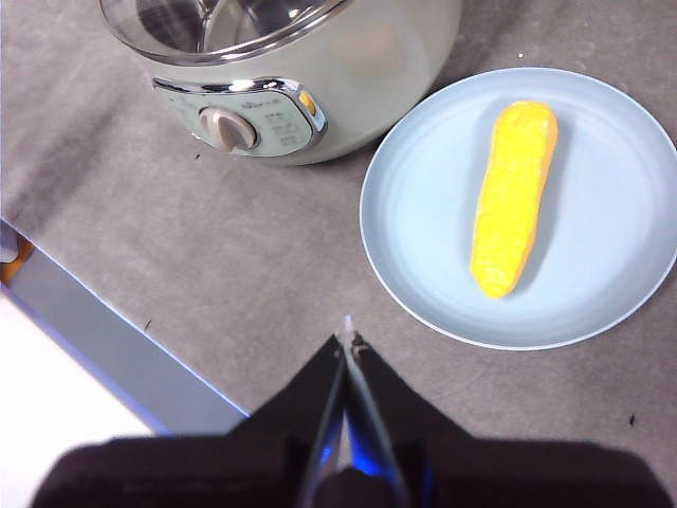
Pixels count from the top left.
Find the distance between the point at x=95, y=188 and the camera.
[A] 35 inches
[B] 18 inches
B
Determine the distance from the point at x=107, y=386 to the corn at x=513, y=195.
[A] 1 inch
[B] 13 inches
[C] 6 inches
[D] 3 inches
B
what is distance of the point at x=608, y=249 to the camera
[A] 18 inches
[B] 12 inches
B
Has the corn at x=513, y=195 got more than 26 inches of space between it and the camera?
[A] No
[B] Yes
A
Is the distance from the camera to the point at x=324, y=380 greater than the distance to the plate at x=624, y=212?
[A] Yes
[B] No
B
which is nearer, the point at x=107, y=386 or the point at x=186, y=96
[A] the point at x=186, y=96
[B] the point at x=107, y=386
A
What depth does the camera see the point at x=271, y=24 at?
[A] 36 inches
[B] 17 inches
B
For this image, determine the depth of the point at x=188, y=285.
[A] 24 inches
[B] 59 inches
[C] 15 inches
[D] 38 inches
C
